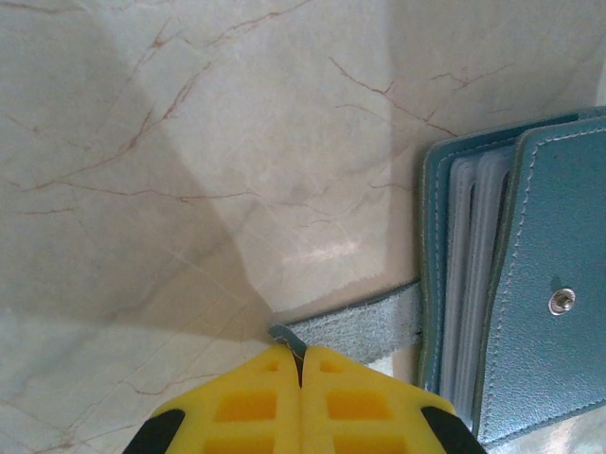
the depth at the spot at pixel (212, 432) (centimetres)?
around 5.7 cm
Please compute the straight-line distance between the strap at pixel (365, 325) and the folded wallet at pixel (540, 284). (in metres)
around 0.050 m
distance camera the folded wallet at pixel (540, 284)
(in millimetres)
around 102 mm
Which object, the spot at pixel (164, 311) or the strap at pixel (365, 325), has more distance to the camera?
the strap at pixel (365, 325)
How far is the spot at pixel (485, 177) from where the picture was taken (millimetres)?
around 89 mm
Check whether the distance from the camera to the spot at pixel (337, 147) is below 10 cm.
yes
